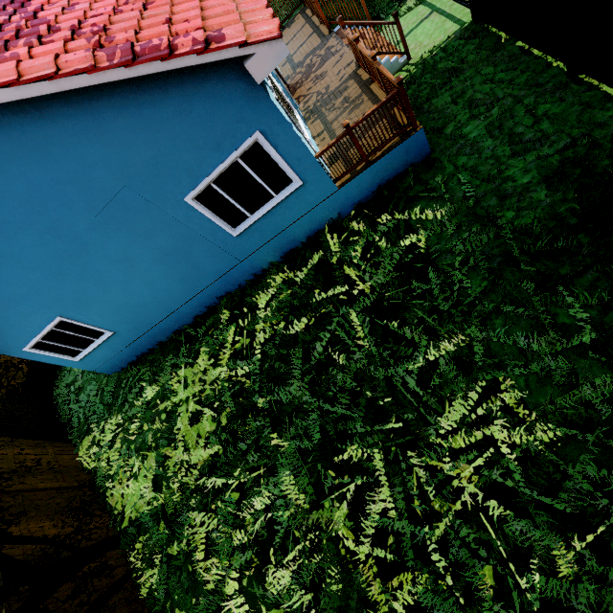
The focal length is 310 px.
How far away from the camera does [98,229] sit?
6.26m

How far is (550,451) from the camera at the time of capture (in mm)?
3881

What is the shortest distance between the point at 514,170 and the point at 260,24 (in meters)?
4.80

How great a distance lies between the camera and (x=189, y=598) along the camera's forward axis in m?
6.06

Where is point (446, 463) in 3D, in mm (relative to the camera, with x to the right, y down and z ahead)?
(2159, 2409, 4715)

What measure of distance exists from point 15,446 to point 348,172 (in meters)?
12.5

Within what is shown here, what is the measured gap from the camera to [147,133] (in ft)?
16.7

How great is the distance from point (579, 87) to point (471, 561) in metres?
7.83

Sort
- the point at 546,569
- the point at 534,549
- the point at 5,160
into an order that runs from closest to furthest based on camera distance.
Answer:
the point at 546,569, the point at 534,549, the point at 5,160

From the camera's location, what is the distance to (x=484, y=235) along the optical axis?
17.3ft

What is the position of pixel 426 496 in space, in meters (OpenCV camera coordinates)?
(1.79, 2.83, 4.56)

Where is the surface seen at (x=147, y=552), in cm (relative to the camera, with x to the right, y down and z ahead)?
(-356, 552, 688)

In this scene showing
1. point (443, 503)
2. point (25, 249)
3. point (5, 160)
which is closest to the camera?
point (443, 503)

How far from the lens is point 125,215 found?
20.2 ft

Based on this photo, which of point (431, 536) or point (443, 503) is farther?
point (443, 503)

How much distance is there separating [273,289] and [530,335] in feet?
17.7

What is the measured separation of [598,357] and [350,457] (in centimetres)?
398

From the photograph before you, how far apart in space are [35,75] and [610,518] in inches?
346

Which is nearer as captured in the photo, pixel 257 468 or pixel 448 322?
pixel 448 322

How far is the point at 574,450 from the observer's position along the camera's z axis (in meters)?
3.80

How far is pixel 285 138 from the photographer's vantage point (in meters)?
5.66

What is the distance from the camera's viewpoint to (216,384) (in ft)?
26.5

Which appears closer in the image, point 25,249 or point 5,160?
point 5,160
